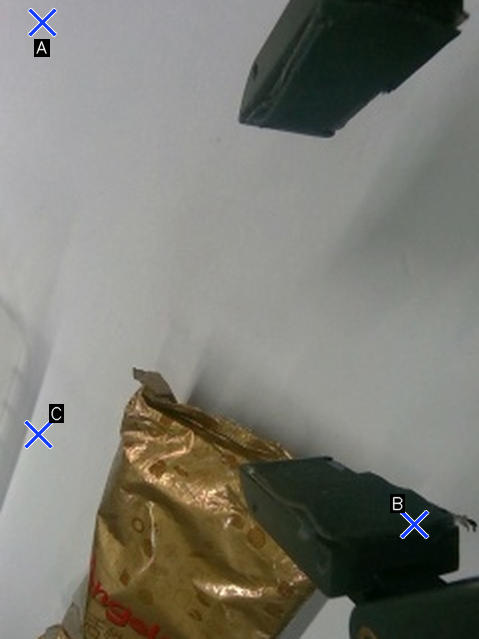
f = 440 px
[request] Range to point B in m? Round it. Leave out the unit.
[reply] 0.06
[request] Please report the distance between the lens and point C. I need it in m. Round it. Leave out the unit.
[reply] 0.24
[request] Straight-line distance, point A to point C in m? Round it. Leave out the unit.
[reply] 0.21
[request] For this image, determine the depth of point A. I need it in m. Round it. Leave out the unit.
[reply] 0.21
